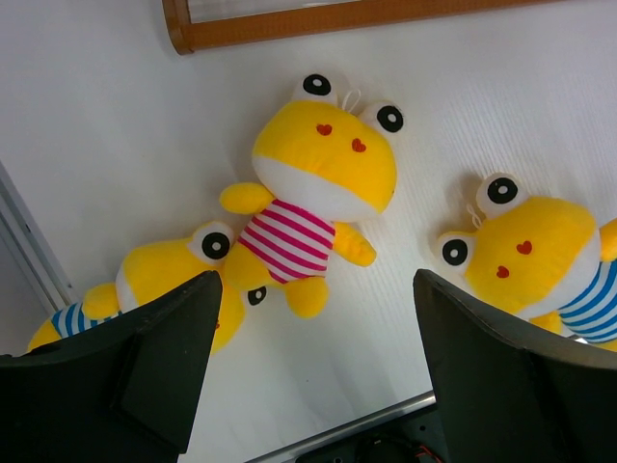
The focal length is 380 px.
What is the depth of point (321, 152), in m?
0.282
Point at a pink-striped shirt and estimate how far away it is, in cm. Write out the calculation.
Position in the image: (290, 238)
Edges: (247, 224), (327, 262)
Size in the image = sqrt((327 - 247)^2 + (262 - 224)^2) = 89 px
Real size ≈ 7.7 cm
Depth = focal length * real size / size in the image = 380 * 7.7 / 89 = 32.9 cm
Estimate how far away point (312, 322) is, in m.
0.394
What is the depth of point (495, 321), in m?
0.091
